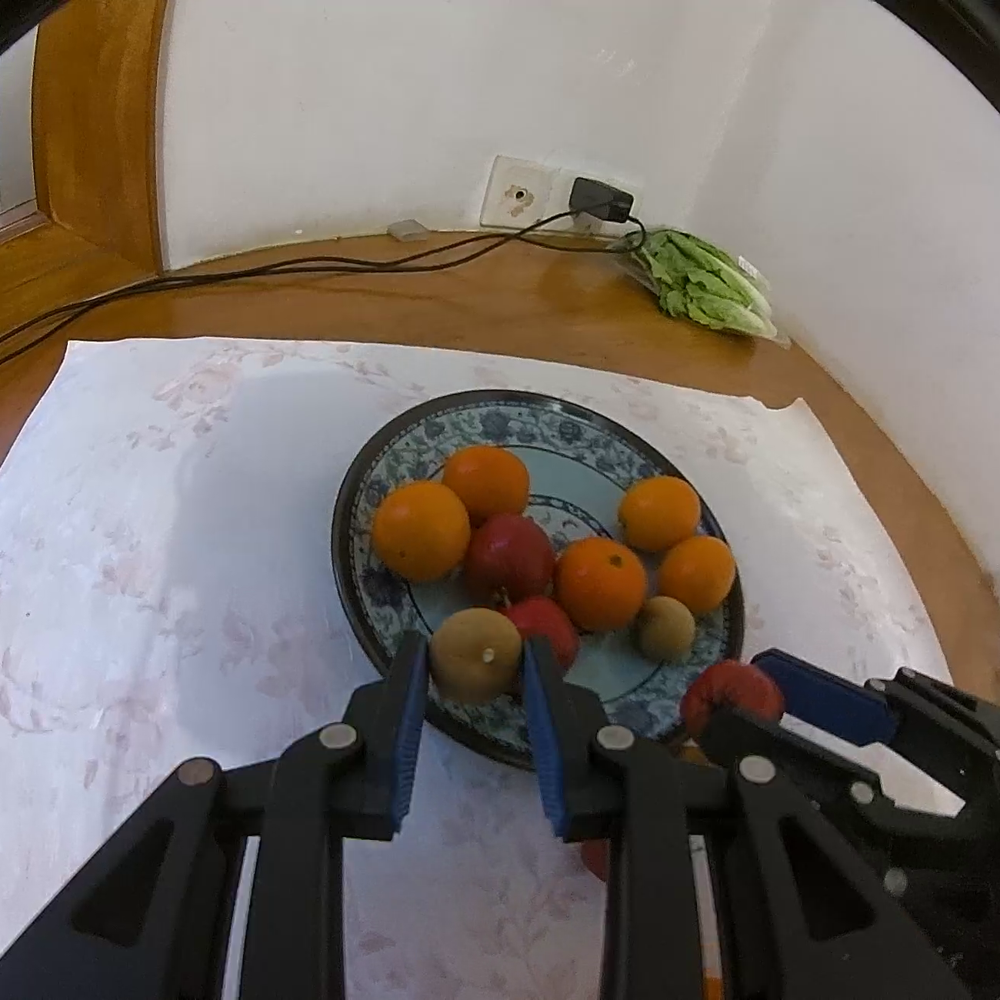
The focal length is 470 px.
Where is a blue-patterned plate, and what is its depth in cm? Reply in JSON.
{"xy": [428, 430], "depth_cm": 20.6}
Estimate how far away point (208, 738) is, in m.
0.12
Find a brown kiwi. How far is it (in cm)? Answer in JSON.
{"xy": [476, 655], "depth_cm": 11.2}
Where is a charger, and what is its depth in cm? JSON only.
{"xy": [601, 198], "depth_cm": 43.3}
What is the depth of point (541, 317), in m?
0.35
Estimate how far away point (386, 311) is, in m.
0.31
